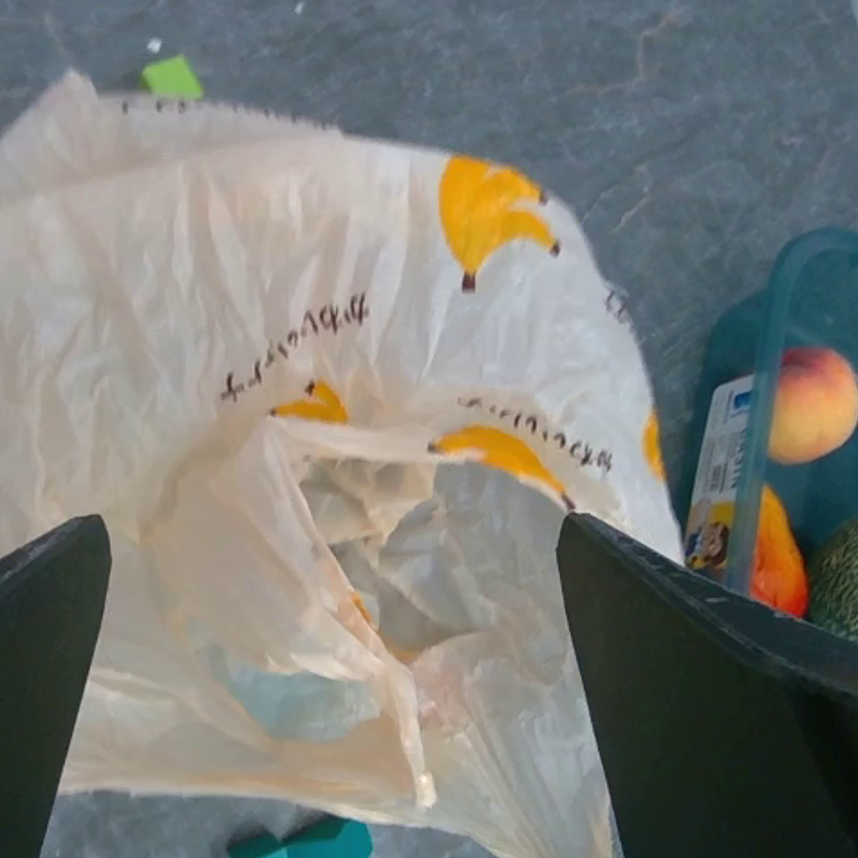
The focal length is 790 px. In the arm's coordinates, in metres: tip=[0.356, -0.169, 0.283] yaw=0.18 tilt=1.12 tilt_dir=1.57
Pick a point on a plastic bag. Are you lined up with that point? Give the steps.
Plastic bag: at (270, 320)
Going straight down, the gripper lands at: (204, 565)
Error right in the image ≈ 0.016 m
Error up in the image ≈ 0.084 m
Image right, in the arm's axes = (cos(yaw), sin(yaw)) = (cos(0.18), sin(0.18)) = (0.984, 0.179)
Image up, in the arm's axes = (-sin(yaw), cos(yaw)) = (-0.179, 0.984)
Move = error right * image right + error up * image up = 0.016 * (0.984, 0.179) + 0.084 * (-0.179, 0.984) = (0.001, 0.086) m
Target = tip + move = (0.356, -0.169) + (0.001, 0.086) = (0.357, -0.083) m
Distance to move = sqrt(0.001^2 + 0.086^2) = 0.086 m
Lined up (within 0.02 m)? 0.086 >= 0.02, so no
